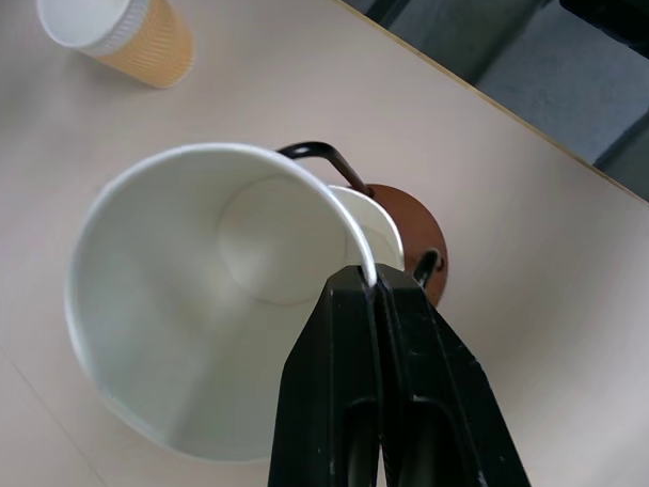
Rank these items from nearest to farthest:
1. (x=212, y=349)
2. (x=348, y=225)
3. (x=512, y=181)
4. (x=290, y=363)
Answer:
(x=290, y=363), (x=348, y=225), (x=212, y=349), (x=512, y=181)

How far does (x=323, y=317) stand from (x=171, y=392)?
0.196 ft

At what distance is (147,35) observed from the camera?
0.283 metres

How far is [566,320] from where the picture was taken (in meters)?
0.258

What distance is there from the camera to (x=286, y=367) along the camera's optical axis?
0.066 metres

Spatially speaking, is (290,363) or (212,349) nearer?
(290,363)

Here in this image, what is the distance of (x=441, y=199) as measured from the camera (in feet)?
0.899

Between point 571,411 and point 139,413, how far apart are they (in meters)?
0.257

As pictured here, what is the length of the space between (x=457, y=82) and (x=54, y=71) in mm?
328

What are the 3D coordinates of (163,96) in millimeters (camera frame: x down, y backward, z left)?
(-115, -326, 126)

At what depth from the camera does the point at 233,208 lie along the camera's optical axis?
0.153 m

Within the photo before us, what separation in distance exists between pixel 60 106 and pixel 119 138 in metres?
0.068

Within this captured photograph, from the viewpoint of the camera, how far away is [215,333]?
0.143m

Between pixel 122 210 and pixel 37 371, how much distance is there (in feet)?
1.085

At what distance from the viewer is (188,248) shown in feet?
0.461

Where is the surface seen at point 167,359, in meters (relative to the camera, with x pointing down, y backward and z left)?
(0.033, -0.117, 0.044)

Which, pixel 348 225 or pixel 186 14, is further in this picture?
pixel 186 14

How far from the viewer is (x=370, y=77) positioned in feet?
0.951

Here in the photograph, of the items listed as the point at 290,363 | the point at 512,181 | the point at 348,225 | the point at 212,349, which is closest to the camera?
the point at 290,363

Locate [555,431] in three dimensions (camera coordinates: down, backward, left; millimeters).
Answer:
(115, -255, -141)

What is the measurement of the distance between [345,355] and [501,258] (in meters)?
0.229

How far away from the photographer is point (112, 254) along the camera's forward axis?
3.95 inches

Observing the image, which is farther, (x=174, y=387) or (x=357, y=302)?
(x=174, y=387)
